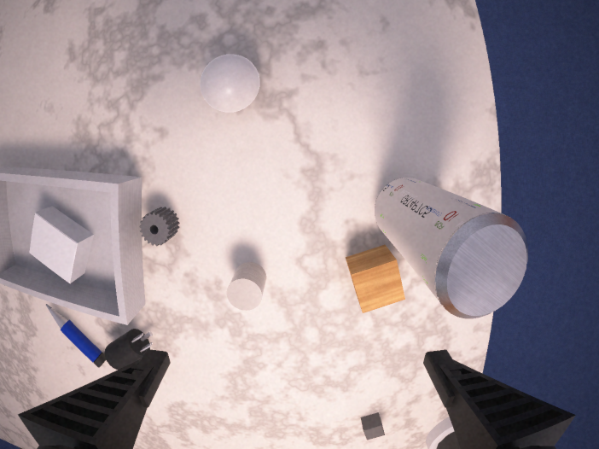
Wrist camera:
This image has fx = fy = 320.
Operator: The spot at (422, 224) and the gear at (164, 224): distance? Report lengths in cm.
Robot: About 18.8 cm, straight-line.
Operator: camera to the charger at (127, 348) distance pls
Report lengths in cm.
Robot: 25.8 cm from the camera.
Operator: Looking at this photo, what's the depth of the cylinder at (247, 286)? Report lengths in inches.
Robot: It's 9.3 in away.
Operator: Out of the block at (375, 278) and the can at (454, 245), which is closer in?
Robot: The can.
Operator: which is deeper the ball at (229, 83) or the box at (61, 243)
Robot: The more distant is the box.
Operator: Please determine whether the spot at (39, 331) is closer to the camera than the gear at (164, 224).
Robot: No
